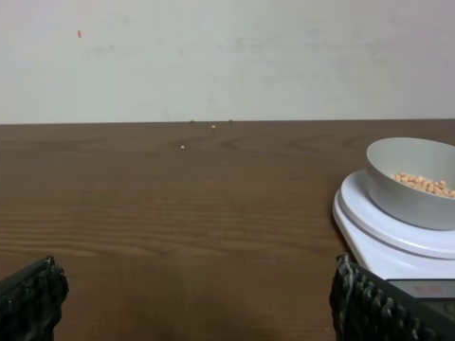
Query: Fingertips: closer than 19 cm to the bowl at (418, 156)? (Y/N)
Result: N.
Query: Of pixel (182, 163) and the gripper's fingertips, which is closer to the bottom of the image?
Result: The gripper's fingertips.
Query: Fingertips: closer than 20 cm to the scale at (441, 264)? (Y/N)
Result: N.
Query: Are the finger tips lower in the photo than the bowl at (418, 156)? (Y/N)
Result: Y.
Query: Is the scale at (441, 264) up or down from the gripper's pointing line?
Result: Down.
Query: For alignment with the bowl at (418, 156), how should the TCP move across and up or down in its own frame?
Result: Right by 24.9 cm and down by 6.6 cm.
